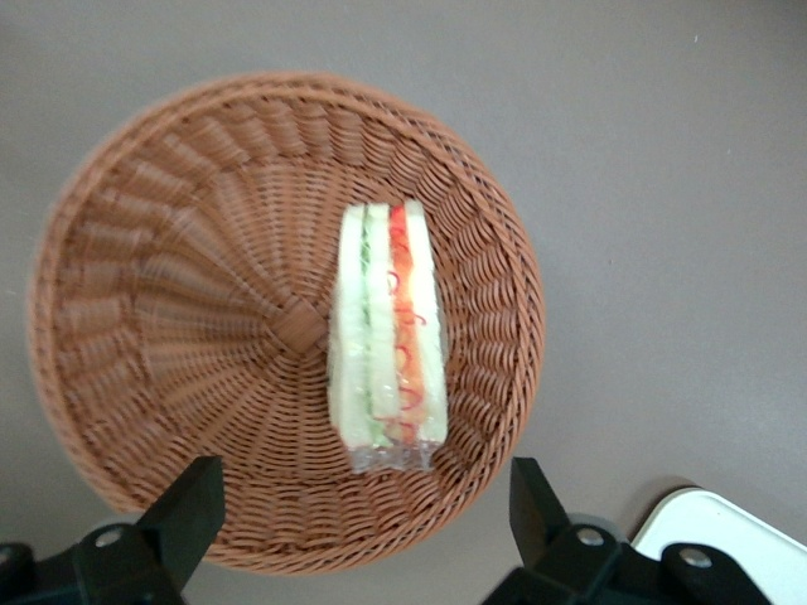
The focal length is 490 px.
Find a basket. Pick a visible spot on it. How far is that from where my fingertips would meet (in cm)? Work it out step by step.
Where the fingertips would meet: pixel (370, 465), depth ≈ 16.3 cm
Basket: pixel (165, 316), depth ≈ 31.4 cm
Ahead = object depth - fingertip depth = 31.4 - 16.3 = 15.1 cm
Right of the fingertips ≈ -14.3 cm
Down from the fingertips ≈ -4.7 cm
Straight-line distance = sqrt(ahead^2 + right^2 + down^2) = sqrt(15.1^2 + (-14.3)^2 + (-4.7)^2) = 21.3 cm
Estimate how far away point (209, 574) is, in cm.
35.0
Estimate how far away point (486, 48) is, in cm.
31.9
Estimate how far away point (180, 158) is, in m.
0.28
